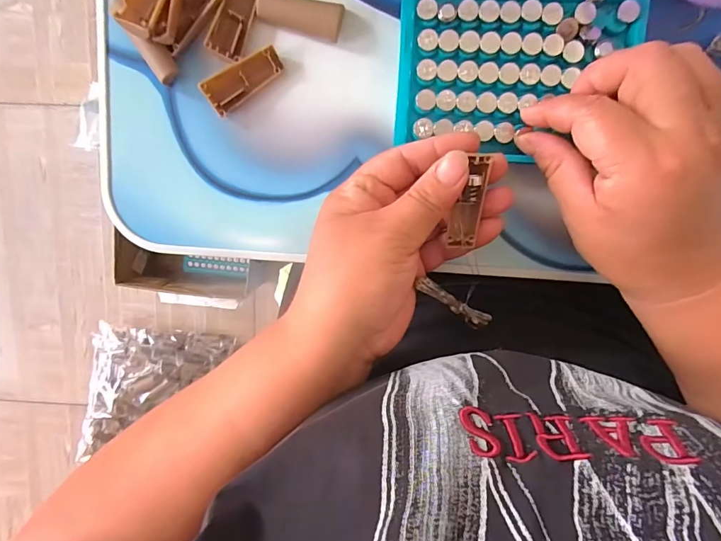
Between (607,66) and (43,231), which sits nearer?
(607,66)

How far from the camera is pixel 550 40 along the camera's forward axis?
0.228 meters

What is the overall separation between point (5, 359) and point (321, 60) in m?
0.979

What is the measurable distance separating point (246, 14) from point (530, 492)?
0.281 meters

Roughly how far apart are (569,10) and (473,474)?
0.240 metres

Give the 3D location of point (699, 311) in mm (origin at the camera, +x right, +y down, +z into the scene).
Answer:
(164, 20, 203)

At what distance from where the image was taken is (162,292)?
679 millimetres

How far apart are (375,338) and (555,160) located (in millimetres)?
134

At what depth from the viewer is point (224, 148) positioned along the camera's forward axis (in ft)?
0.859

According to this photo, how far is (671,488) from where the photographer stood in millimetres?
145

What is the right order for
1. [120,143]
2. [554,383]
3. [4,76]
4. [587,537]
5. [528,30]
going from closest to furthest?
[587,537] → [554,383] → [528,30] → [120,143] → [4,76]

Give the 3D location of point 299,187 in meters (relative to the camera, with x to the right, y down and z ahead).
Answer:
(-0.040, -0.054, 0.265)

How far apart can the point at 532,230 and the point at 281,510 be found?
20.6cm

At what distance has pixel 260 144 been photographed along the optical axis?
261 millimetres

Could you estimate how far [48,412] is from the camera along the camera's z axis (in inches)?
33.41

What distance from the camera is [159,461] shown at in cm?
20.6

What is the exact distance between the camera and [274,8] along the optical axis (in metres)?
0.241

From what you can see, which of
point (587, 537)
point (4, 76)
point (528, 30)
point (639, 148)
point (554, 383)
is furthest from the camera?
point (4, 76)

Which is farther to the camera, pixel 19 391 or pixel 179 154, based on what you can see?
pixel 19 391

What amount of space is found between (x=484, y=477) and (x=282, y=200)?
0.193m

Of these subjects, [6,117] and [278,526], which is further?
[6,117]

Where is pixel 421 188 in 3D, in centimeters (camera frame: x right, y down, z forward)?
(3.0, -4.1, 20.5)

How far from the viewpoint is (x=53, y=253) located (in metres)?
0.820
